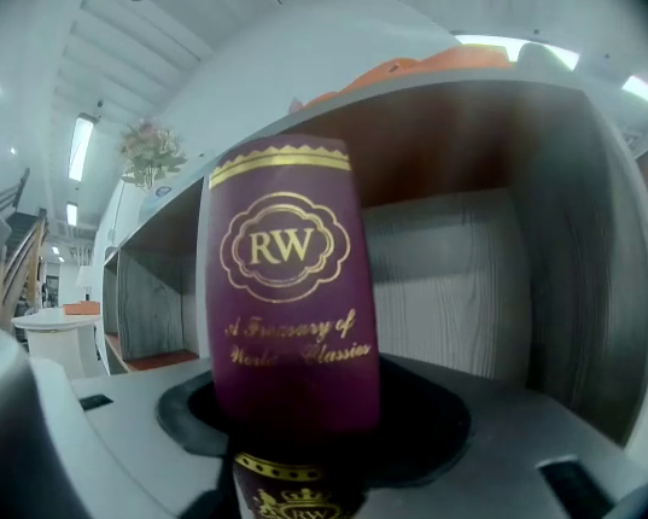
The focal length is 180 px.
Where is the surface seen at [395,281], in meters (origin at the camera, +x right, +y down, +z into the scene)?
(0.072, 0.022, 0.177)

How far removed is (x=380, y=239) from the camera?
18.8 centimetres

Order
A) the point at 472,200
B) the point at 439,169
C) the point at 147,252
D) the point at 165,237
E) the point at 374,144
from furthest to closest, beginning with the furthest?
the point at 147,252 → the point at 165,237 → the point at 472,200 → the point at 439,169 → the point at 374,144

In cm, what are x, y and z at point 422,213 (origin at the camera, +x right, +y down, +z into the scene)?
(10.1, -4.8, 17.3)

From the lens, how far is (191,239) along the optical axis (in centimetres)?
23.3

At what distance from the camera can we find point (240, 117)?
32.4 cm

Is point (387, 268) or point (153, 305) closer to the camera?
point (387, 268)

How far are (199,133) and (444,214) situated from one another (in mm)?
593

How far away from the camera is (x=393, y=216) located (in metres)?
0.184

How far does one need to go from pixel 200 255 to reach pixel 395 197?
0.174 m

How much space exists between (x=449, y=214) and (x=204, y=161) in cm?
26.0

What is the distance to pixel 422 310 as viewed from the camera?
163mm

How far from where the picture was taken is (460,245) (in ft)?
0.515

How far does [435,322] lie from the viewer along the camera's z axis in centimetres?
15.7

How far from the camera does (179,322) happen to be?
305mm

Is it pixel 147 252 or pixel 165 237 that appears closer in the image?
pixel 165 237

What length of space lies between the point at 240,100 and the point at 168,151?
0.212 metres

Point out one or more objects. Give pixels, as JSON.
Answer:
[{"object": "maroon book", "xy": [287, 281]}]
